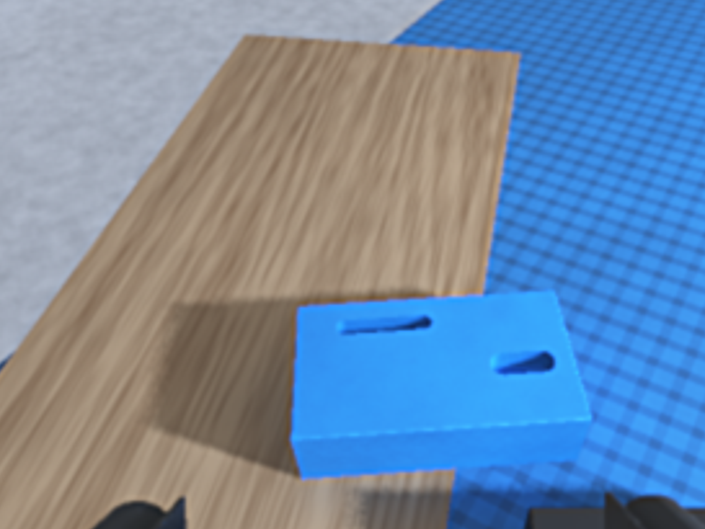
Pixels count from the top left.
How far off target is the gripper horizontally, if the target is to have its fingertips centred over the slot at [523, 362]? 117 mm.
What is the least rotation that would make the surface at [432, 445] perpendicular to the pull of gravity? 90 deg.
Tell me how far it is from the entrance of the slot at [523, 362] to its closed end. 9 mm.
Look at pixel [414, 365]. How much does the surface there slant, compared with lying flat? 0 deg.
